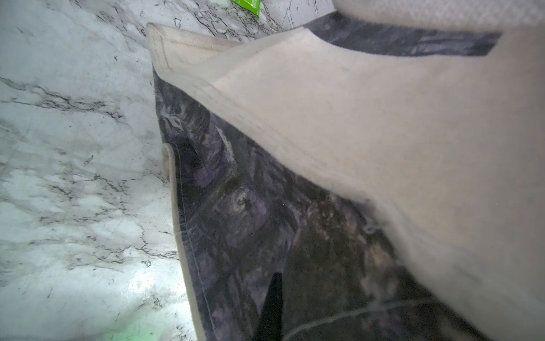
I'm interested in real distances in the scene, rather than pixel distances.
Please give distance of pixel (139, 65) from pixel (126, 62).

12 millimetres

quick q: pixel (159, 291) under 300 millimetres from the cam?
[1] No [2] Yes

2

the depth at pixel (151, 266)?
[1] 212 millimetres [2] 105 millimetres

1

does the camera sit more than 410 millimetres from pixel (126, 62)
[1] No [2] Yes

1

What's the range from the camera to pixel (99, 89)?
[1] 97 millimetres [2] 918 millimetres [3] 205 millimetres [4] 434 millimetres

3

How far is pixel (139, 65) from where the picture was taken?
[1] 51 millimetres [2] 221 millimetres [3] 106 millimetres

2

